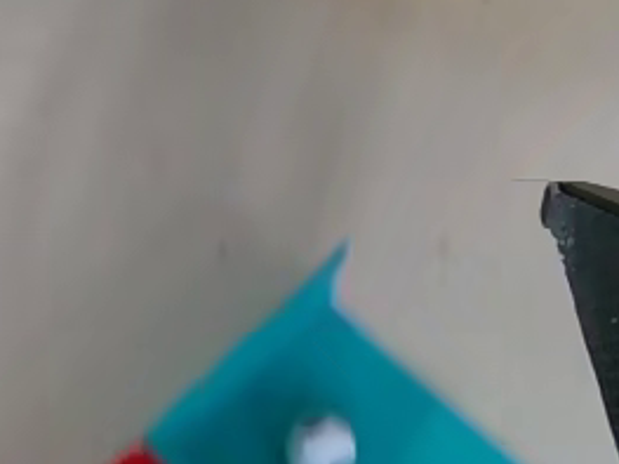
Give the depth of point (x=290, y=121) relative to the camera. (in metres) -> It's 0.308 m away.
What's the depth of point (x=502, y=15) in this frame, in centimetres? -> Its depth is about 36.0 cm.
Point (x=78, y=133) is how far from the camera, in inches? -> 11.3 in, roughly.
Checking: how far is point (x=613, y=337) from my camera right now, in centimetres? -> Point (x=613, y=337) sits about 9.5 cm away.
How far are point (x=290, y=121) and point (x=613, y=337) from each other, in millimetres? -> Close to 221 mm.
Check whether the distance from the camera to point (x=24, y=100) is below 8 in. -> no
